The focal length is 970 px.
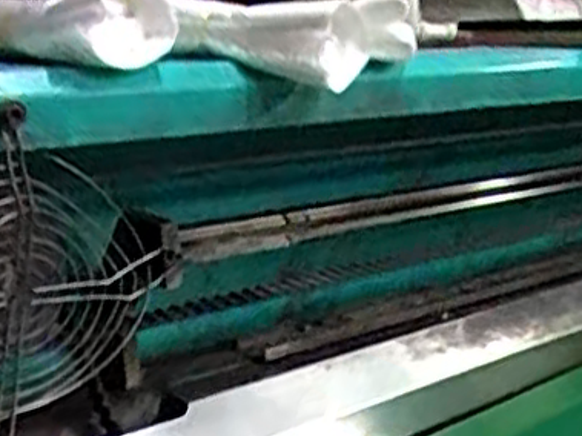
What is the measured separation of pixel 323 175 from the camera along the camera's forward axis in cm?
84.4

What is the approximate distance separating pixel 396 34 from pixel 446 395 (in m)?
0.310

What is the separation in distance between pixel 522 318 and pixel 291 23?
423mm

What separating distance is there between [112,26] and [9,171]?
0.120 meters

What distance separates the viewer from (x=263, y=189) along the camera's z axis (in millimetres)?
828

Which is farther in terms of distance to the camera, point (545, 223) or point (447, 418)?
point (545, 223)

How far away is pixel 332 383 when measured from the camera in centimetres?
78.2

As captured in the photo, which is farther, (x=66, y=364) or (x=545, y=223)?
(x=545, y=223)

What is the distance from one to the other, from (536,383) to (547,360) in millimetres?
25

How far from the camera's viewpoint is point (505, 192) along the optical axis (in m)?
0.886

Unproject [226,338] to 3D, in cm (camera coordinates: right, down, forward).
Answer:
(-5.4, 10.3, 83.7)

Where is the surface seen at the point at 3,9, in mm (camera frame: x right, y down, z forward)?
(-184, -134, 663)

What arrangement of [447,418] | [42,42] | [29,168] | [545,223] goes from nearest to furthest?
1. [29,168]
2. [42,42]
3. [447,418]
4. [545,223]

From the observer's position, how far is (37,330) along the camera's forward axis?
2.037 ft

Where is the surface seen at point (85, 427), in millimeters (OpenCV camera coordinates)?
(-142, 147, 696)

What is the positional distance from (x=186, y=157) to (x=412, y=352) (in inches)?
11.74

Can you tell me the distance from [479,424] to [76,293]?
18.90 inches

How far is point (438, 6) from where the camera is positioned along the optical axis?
5.848 feet

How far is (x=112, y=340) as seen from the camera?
679 millimetres

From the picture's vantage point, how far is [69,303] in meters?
0.623

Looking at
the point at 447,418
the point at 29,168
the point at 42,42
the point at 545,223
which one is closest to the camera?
the point at 29,168

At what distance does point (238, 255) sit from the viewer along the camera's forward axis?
0.704 metres

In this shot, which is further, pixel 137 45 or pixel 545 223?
pixel 545 223
